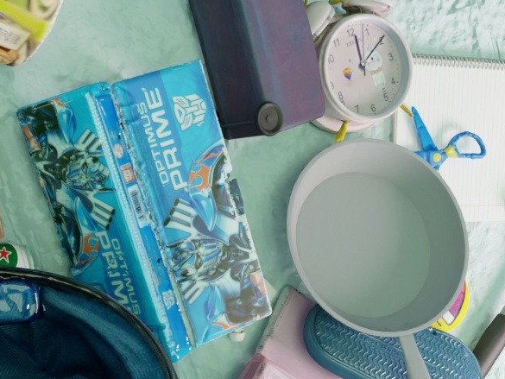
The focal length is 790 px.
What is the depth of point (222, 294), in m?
0.75
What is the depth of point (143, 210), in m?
0.65
